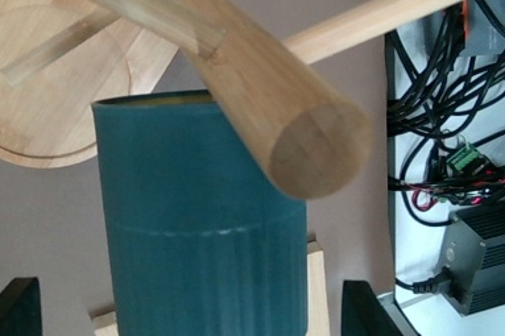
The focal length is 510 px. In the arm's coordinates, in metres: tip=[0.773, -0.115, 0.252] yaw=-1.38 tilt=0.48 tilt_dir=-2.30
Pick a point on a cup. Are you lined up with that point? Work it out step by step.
Cup: pixel (199, 241)
Going straight down, the gripper lands at: (189, 305)
Offset right in the picture ≈ 0.005 m
Offset up in the picture ≈ 0.021 m
Picture right, in the arm's axes = (cos(yaw), sin(yaw)) = (cos(-1.38), sin(-1.38)) = (0.190, -0.982)
Picture up, in the arm's axes = (-sin(yaw), cos(yaw)) = (0.982, 0.190)
Move = offset right · picture right + offset up · picture up = 0.005 · (0.190, -0.982) + 0.021 · (0.982, 0.190) = (0.022, -0.001) m
New position = tip + move = (0.773, -0.115) + (0.022, -0.001) = (0.795, -0.116) m
Length of the move = √(0.022² + (-0.001)²) = 0.022 m
Lined up (within 0.02 m)? 0.022 ≥ 0.02, so no
